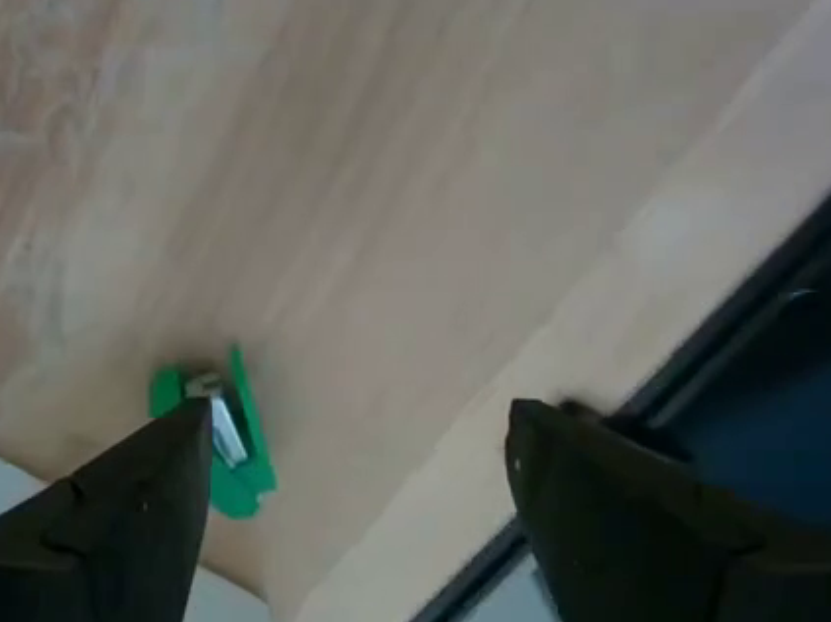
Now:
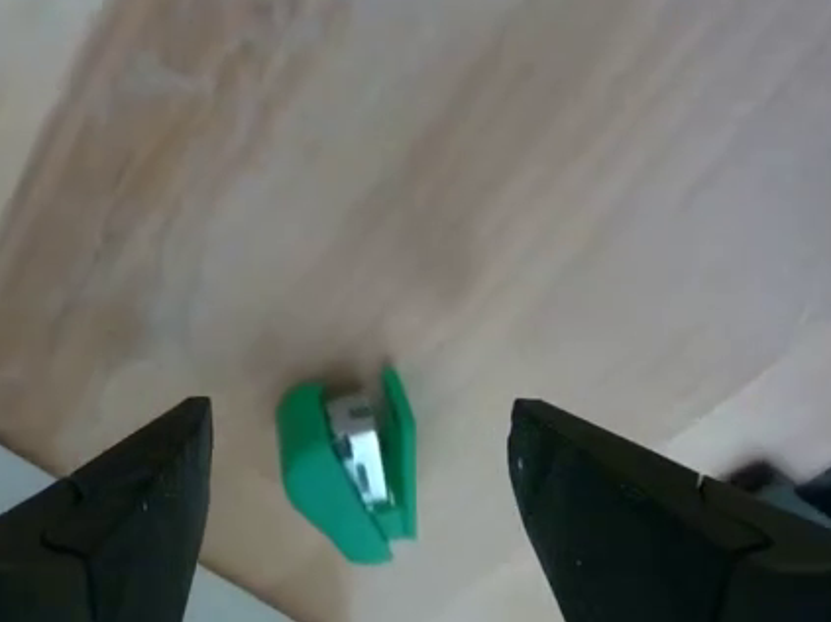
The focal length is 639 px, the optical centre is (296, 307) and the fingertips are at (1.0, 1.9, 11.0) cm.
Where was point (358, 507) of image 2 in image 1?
[223, 467]
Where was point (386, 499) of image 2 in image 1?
[245, 458]
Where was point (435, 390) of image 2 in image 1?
[275, 361]
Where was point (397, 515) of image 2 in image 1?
[258, 471]
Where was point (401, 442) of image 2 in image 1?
[246, 405]
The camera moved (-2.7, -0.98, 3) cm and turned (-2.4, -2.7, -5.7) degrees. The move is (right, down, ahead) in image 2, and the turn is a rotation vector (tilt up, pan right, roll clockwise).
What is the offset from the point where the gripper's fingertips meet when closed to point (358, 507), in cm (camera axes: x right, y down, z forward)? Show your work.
Match in image 1: (223, 467)
Lens distortion: small
With the camera's turn undone = (223, 467) rotated by (2.4, 2.7, 5.7) degrees = (240, 432)
Disparity in x = 240 - 358 = -118 px
Pixels from centre = 240 - 296 = -56 px
Depth = (focal length · move right - pixels from centre · move ahead) / disparity = (639 · (-2.7) - (-56) · 3) / (-118) = (-1725.3 - (-168)) / (-118) = -1557.3 / (-118) = 13.2 cm
Right of the camera = (x - centre x) · depth / focal length = (358 - 296) · 13.2 / 639 = 1.3 cm
Down from the camera = (y - centre y) · depth / focal length = (507 - 307) · 13.2 / 639 = 4.1 cm
Offset = (right, down, depth) - fingertips = (1.3, 4.1, 13.2) - (1.0, 1.9, 11.0) = (0.3, 2.2, 2.2) cm
Between the fingers? no
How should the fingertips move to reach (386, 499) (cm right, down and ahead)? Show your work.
Match in image 1: (245, 458)
Lens distortion: small
With the camera's turn undone = (245, 458) rotated by (2.4, 2.7, 5.7) degrees = (262, 425)
Disparity in x = 262 - 386 = -124 px
Pixels from centre = 262 - 296 = -34 px
Depth = (focal length · move right - pixels from centre · move ahead) / disparity = (639 · (-2.7) - (-34) · 3) / (-124) = (-1725.3 - (-102)) / (-124) = -1623.3 / (-124) = 13.1 cm
Right of the camera = (x - centre x) · depth / focal length = (386 - 296) · 13.1 / 639 = 1.8 cm
Down from the camera = (y - centre y) · depth / focal length = (499 - 307) · 13.1 / 639 = 3.9 cm
Offset = (right, down, depth) - fingertips = (1.8, 3.9, 13.1) - (1.0, 1.9, 11.0) = (0.8, 2.0, 2.1) cm
Between the fingers? no
